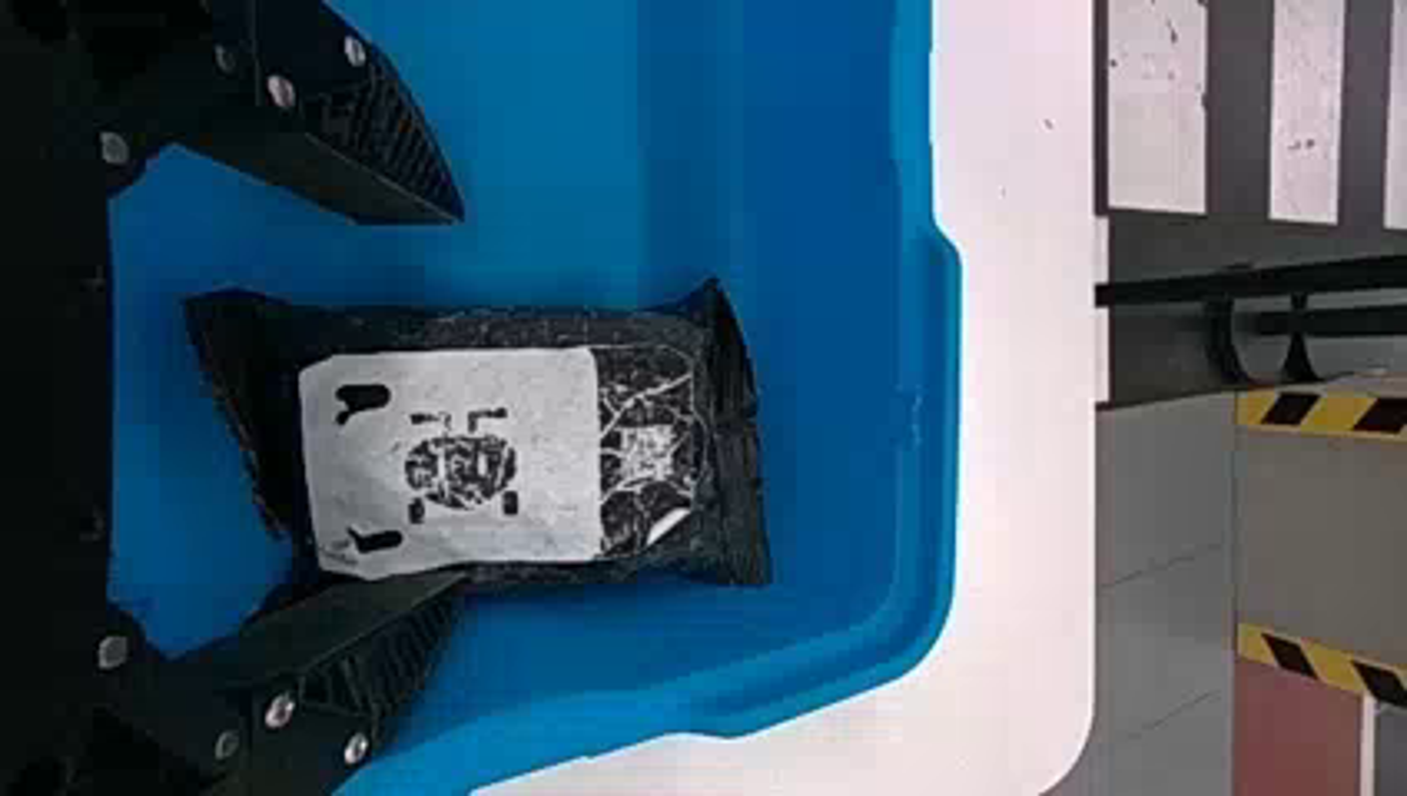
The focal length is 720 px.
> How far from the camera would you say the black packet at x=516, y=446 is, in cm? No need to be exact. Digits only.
18
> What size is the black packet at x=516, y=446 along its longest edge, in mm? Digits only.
128
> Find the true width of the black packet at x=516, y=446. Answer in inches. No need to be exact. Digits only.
3
